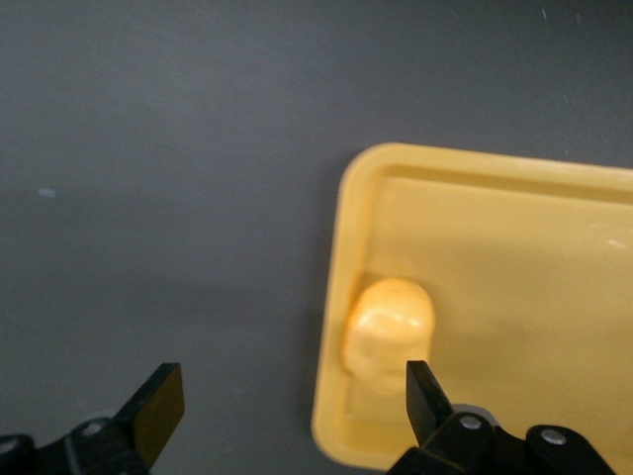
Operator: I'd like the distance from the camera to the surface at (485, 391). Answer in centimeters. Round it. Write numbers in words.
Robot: Thirty-three centimetres.
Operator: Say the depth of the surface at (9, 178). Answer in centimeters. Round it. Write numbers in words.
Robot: Thirty-two centimetres.
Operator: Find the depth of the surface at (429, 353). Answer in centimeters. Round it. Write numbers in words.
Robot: Thirty-two centimetres.
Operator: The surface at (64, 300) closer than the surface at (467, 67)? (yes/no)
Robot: No.
